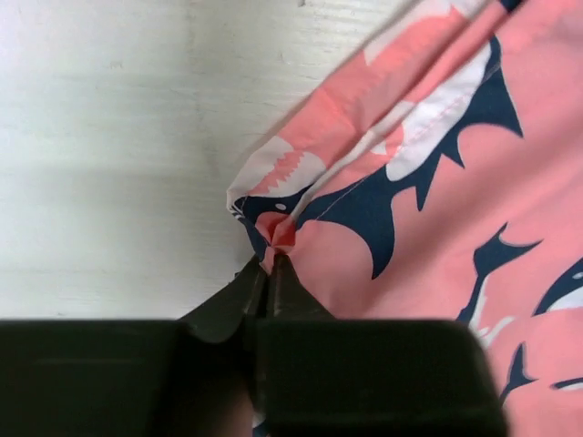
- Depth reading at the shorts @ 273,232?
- Roughly 0.138 m.
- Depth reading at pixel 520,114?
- Roughly 0.128 m.
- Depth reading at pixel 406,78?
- Roughly 0.119 m.
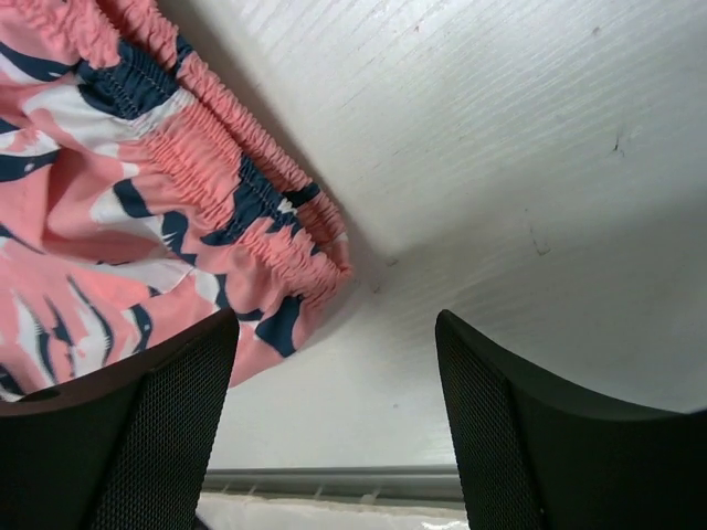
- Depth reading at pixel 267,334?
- Roughly 0.177 m.
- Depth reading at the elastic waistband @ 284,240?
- Roughly 0.155 m.
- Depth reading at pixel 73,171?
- Roughly 0.186 m.
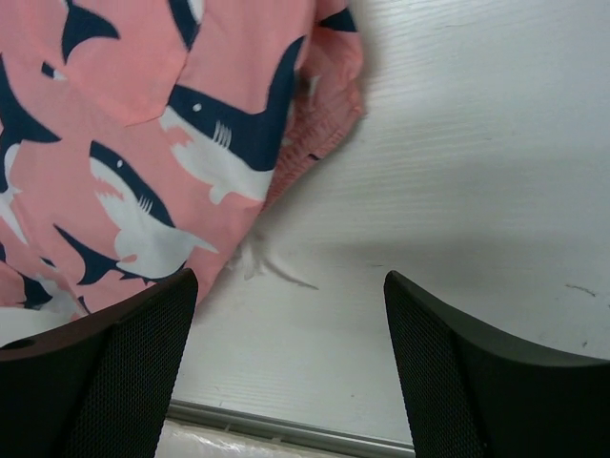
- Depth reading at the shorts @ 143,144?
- Roughly 0.208 m.
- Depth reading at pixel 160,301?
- Roughly 0.111 m.
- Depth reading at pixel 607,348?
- Roughly 0.214 m.
